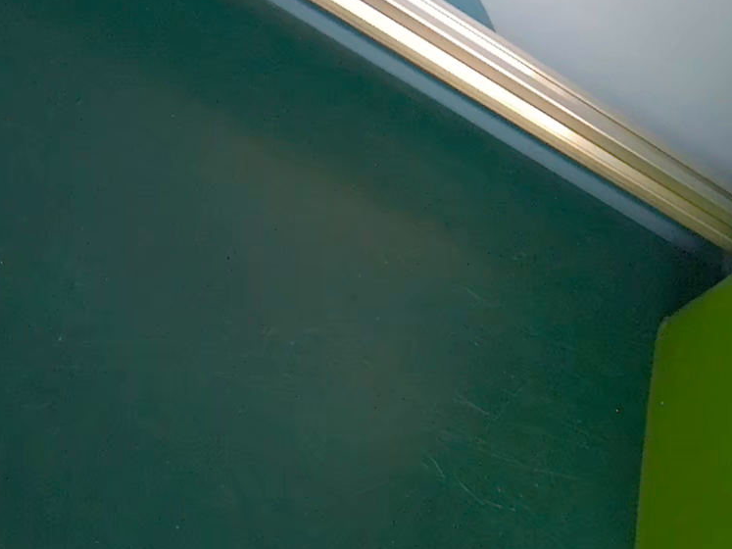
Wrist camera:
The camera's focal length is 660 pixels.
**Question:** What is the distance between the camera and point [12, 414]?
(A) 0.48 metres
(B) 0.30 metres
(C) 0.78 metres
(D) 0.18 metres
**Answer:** (B)

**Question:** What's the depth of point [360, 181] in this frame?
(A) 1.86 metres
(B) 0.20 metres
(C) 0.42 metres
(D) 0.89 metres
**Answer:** (C)

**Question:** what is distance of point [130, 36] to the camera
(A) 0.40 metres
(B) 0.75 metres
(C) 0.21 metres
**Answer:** (A)

